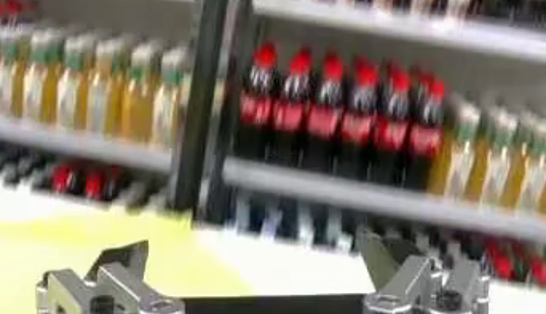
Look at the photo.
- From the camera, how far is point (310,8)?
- Around 783mm
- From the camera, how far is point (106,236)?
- Around 403mm
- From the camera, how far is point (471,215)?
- Around 793mm
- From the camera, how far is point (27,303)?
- Around 323mm
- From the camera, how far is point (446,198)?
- Around 801mm
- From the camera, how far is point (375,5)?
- Around 802mm
